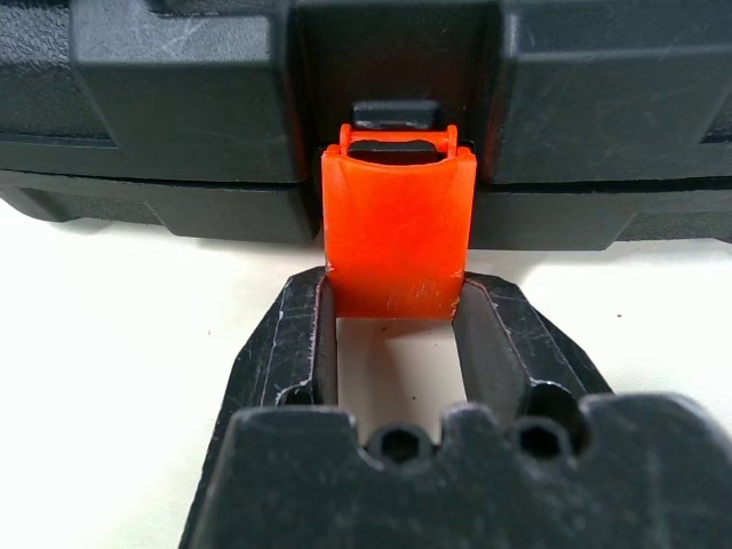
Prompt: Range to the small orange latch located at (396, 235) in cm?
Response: 8.7 centimeters

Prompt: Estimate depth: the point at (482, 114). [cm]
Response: 7.6 centimeters

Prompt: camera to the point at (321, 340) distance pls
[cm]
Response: 7.3 centimeters

